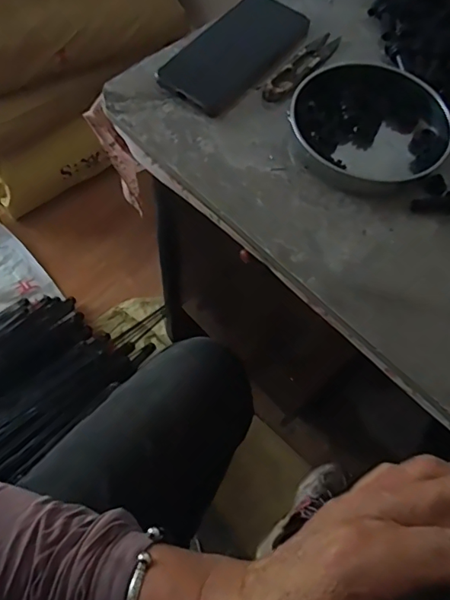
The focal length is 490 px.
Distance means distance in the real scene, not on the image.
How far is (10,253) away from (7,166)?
234mm

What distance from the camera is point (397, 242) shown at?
0.42m

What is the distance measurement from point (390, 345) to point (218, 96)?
0.28m

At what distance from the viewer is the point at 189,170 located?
1.436 ft

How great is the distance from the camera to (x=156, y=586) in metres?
0.22

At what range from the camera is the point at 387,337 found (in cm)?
38.4

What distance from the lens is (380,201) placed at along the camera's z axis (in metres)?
0.43

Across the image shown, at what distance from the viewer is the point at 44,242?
1.31 meters

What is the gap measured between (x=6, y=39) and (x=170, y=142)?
2.532 ft

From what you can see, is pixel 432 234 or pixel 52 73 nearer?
pixel 432 234

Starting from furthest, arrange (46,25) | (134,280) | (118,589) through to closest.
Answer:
(134,280), (46,25), (118,589)

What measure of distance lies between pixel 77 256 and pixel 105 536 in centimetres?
112.4

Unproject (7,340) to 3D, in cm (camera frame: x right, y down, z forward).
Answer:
(-52.0, 9.6, 114.4)

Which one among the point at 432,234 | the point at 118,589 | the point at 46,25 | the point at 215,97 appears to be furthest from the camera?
the point at 46,25

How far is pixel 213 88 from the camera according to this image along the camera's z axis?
476 millimetres

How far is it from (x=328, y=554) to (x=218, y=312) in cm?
80.5

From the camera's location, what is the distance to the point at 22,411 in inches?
37.55

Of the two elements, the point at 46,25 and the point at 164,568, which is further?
the point at 46,25

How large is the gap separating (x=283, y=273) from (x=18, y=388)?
0.81 m

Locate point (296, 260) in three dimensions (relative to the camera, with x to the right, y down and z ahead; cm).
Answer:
(5.9, -3.3, 40.8)

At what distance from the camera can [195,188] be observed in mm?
437

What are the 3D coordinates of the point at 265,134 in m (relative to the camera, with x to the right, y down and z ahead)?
(0.038, -0.157, 0.465)

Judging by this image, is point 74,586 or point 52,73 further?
point 52,73
